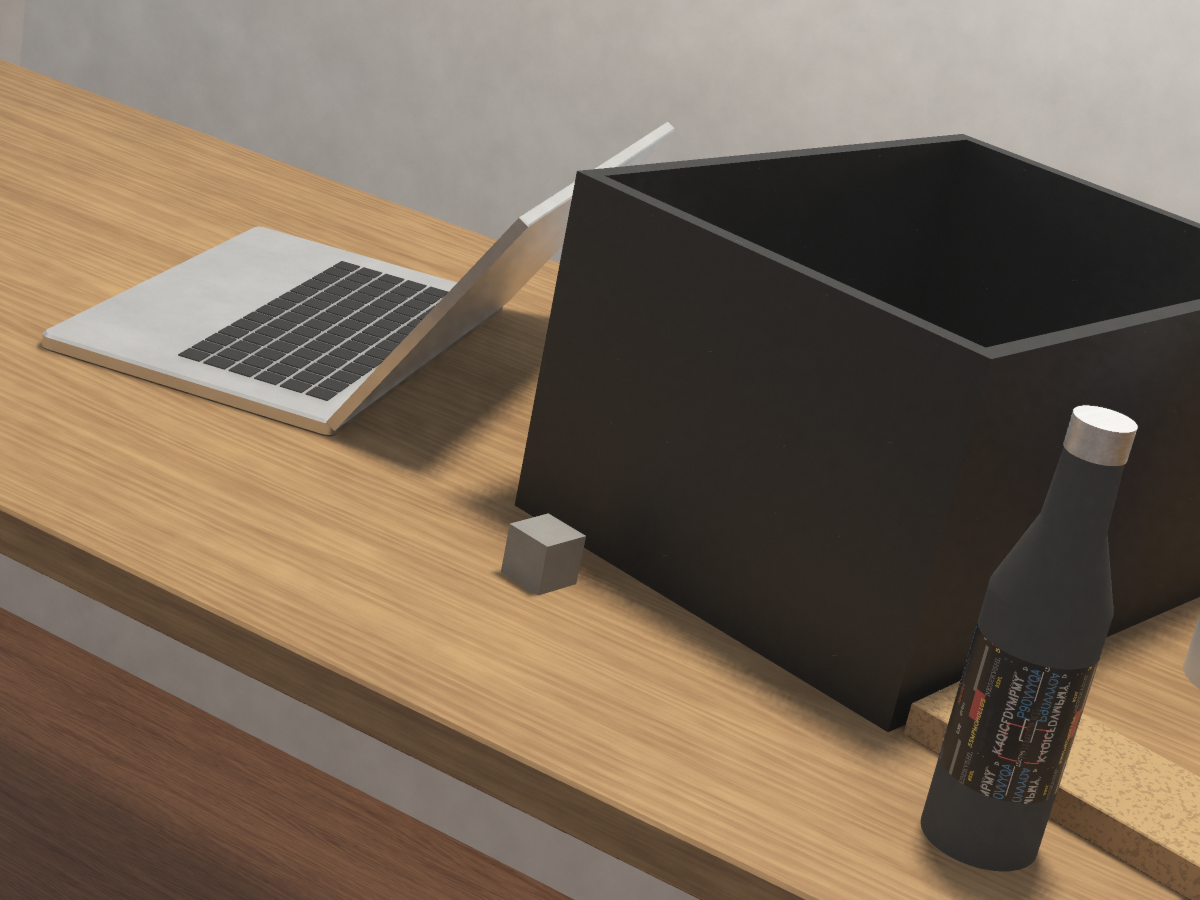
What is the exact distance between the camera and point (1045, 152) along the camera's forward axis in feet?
6.241

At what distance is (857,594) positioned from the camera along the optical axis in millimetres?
1127

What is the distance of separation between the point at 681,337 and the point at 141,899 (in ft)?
4.347

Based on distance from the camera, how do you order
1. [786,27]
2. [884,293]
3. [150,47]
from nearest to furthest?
[884,293]
[786,27]
[150,47]

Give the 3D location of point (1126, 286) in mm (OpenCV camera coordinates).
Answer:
(360, -112, 1419)

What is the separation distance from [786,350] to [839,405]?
1.76 inches

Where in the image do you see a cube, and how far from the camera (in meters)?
[543, 554], 1.191 meters

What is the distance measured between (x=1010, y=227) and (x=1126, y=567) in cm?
31.1

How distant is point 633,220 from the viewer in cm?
119.7

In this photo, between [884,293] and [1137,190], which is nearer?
[884,293]

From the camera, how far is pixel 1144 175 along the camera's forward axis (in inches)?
73.32

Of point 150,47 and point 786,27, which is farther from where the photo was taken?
point 150,47

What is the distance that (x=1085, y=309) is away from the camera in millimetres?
1444

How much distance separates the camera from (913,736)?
3.691 feet

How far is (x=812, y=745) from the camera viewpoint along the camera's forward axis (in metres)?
1.100

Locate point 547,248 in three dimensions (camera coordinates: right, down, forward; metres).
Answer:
(-0.038, -0.146, 1.508)

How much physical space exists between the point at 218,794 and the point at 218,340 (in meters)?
1.158

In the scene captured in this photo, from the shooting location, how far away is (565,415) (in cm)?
126.2
